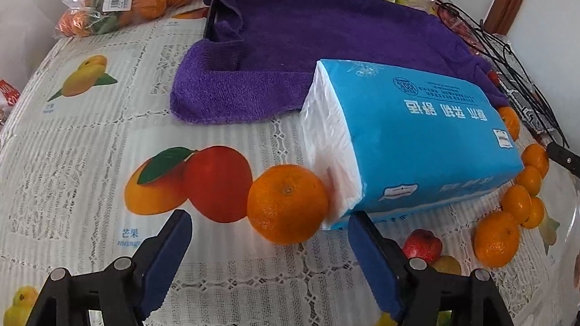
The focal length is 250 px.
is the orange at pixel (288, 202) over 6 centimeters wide no
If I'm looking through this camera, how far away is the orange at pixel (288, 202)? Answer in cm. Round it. ~11 centimeters
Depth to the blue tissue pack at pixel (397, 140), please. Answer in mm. ~100 millimeters
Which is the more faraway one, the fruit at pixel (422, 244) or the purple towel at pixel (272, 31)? the purple towel
